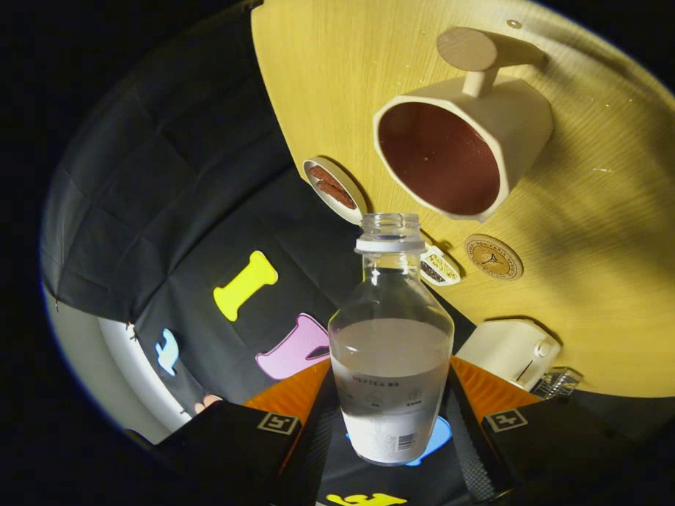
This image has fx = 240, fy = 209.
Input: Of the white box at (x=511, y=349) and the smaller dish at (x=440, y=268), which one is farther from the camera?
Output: the smaller dish
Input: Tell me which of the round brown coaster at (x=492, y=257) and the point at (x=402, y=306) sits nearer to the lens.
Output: the point at (x=402, y=306)
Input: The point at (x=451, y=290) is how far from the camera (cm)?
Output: 49.3 centimetres
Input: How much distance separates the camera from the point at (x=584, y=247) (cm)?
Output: 13.7 centimetres
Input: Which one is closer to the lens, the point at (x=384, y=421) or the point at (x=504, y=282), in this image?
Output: the point at (x=384, y=421)
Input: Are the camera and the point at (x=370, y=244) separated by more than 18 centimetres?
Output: no
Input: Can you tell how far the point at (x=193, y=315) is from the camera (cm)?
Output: 86.3 centimetres
